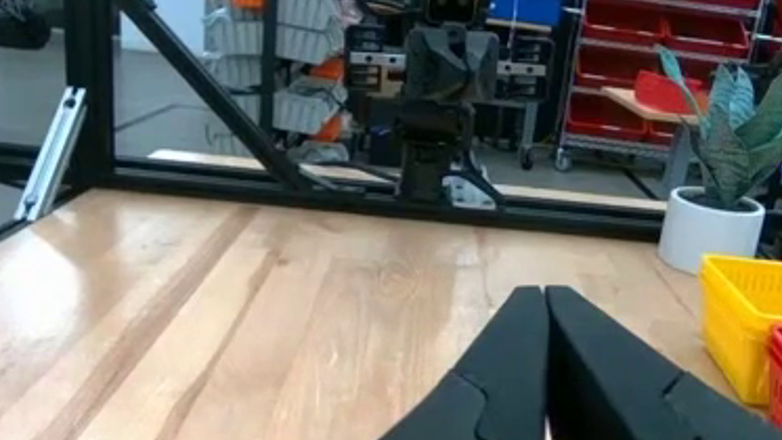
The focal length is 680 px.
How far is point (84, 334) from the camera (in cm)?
44.9
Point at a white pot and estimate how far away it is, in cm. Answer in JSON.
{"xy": [703, 231], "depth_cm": 68.5}
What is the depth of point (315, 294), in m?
0.55
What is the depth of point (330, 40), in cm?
267.5
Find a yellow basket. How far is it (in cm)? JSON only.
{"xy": [749, 304], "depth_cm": 44.9}
